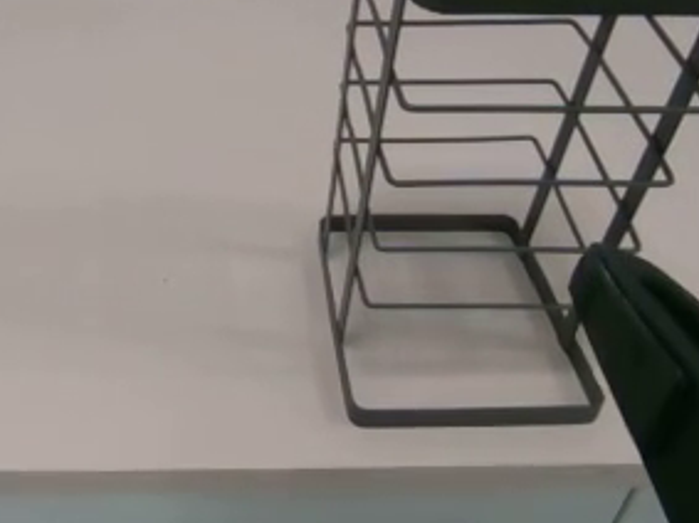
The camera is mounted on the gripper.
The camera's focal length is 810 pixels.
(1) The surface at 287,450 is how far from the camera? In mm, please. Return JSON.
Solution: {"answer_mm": 353}
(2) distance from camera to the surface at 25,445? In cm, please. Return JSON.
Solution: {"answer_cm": 33.6}
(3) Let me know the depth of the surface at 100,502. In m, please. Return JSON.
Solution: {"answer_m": 0.355}
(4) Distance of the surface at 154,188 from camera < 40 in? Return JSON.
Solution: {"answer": true}
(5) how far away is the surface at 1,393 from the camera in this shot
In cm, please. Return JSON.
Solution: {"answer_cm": 35.9}
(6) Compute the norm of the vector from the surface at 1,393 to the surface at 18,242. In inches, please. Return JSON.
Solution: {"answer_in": 4.8}
